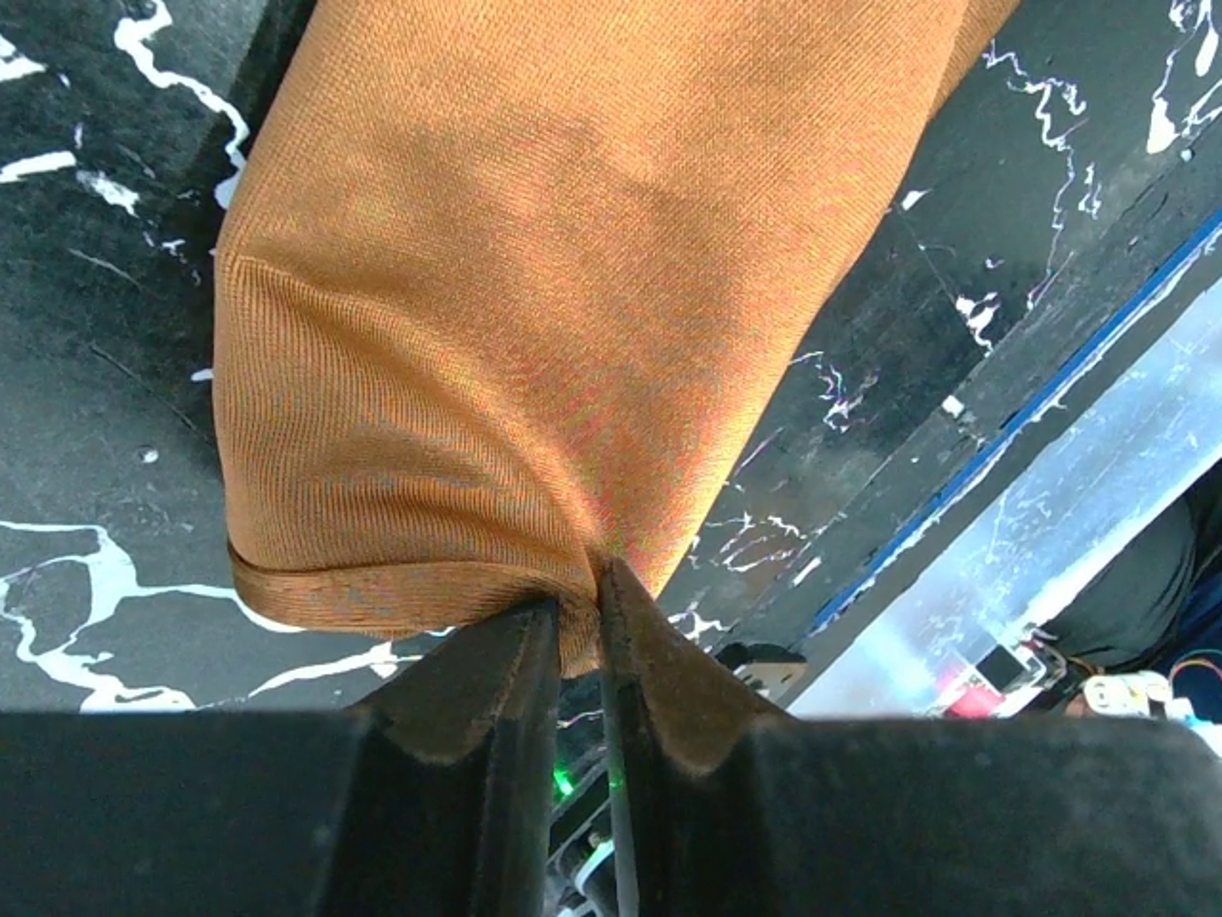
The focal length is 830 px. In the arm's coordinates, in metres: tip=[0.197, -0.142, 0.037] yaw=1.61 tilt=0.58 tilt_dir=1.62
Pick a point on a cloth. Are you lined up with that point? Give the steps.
Cloth: at (568, 186)
Spot straight below the gripper: (513, 482)
Gap right in the picture ≈ 0.008 m
Gap up in the picture ≈ 0.067 m
Picture right, in the arm's axes = (cos(yaw), sin(yaw)) = (cos(1.61), sin(1.61)) = (-0.039, 0.999)
Picture up, in the arm's axes = (-sin(yaw), cos(yaw)) = (-0.999, -0.039)
Move = gap right × picture right + gap up × picture up = 0.008 × (-0.039, 0.999) + 0.067 × (-0.999, -0.039) = (-0.067, 0.005) m
Target = tip + move = (0.197, -0.142) + (-0.067, 0.005) = (0.130, -0.137) m
Distance to move = √((-0.067)² + 0.005²) = 0.067 m
Lined up (within 0.02 m)? 0.067 ≥ 0.02, so no
